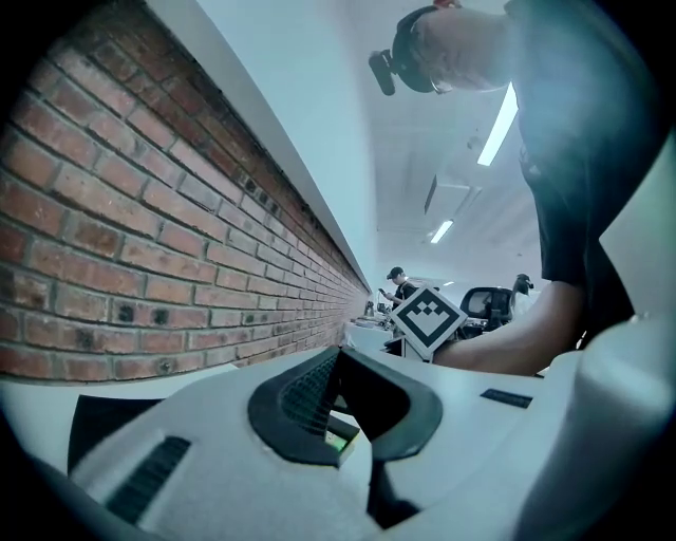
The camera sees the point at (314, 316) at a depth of 1048 mm.
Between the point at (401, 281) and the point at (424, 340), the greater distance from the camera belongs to the point at (401, 281).
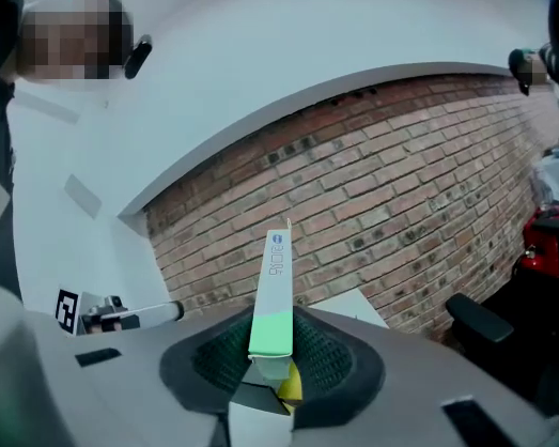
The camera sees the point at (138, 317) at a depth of 138 mm.
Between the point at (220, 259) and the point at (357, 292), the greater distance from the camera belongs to the point at (220, 259).
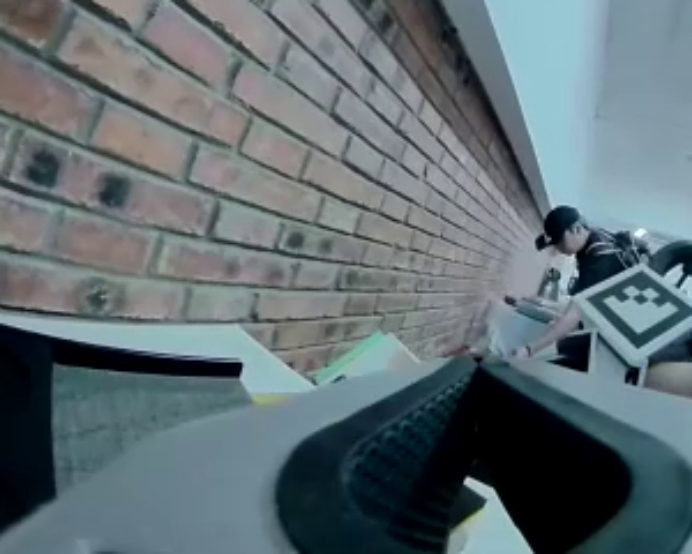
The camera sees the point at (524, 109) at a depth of 842 mm.
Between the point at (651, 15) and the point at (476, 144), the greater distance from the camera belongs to the point at (651, 15).
